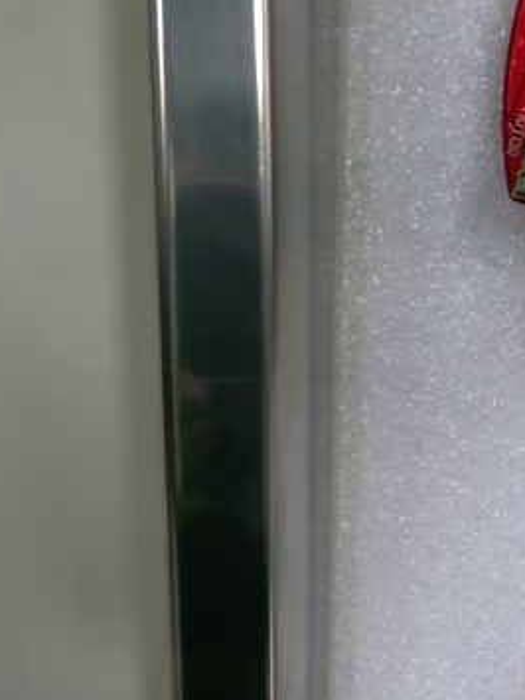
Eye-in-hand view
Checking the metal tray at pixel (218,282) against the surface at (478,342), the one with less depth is the metal tray at pixel (218,282).
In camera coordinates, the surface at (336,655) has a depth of 11 cm.
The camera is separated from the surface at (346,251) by 11 cm.
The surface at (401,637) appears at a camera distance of 11 cm.
